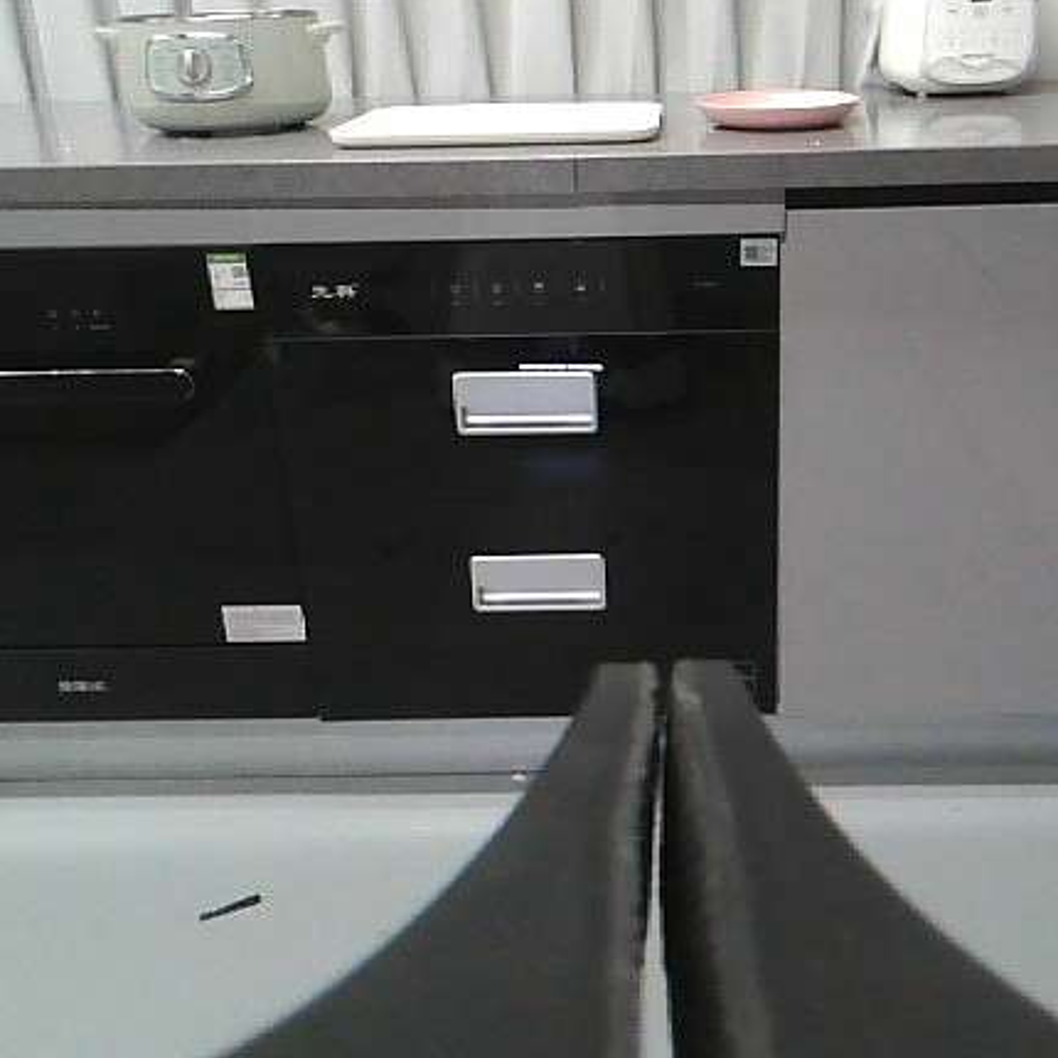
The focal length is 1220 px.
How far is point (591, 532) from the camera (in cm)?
146.9
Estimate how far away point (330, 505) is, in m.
1.462
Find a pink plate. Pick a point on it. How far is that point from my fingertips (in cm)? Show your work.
Where the fingertips would meet: at (663, 753), depth ≈ 12.0 cm
Pink plate: at (741, 107), depth ≈ 143.6 cm
Ahead = object depth - fingertip depth = 143.6 - 12.0 = 131.6 cm
Right of the fingertips ≈ 9.3 cm
Down from the fingertips ≈ -43.3 cm
Distance = √(ahead² + right² + down²) = √(131.6² + 9.3² + (-43.3)²) = 138.9 cm
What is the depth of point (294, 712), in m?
1.578
